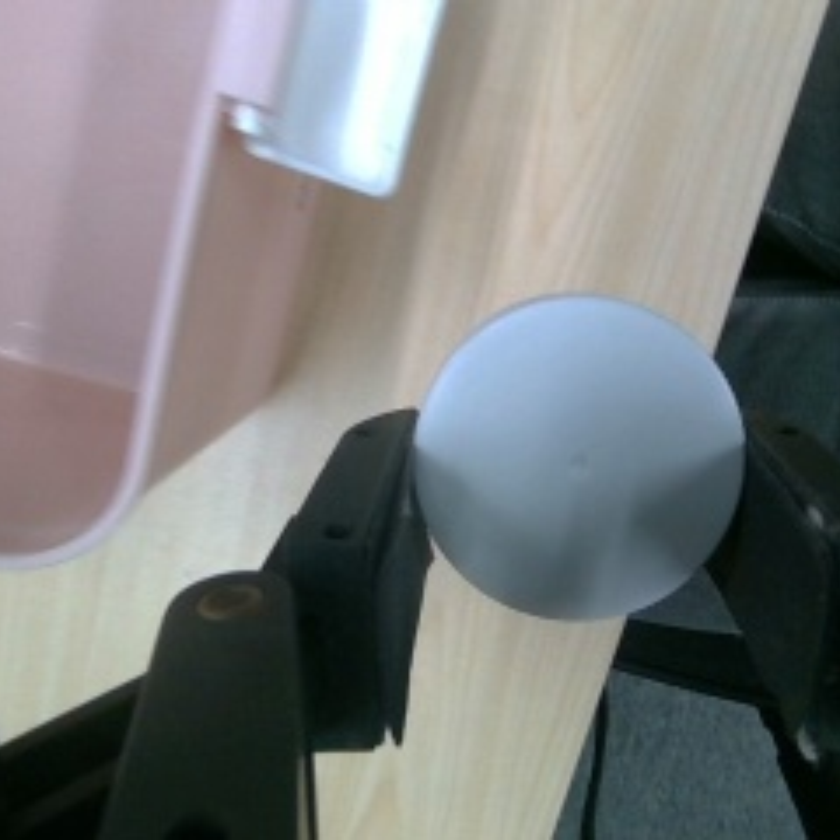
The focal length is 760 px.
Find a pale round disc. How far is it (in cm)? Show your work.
Position in the image: (582, 428)
Edge pixels: (506, 604), (652, 312)
Size in the image = √((652 − 506)² + (604 − 312)²) = 326 px
Actual size ≈ 4.0 cm
Distance from the camera = focal length × actual size ÷ size in the image = 760 × 4.0 ÷ 326 = 9.3 cm
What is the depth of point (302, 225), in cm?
23.5
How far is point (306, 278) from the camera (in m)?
0.258
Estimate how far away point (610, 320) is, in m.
0.089
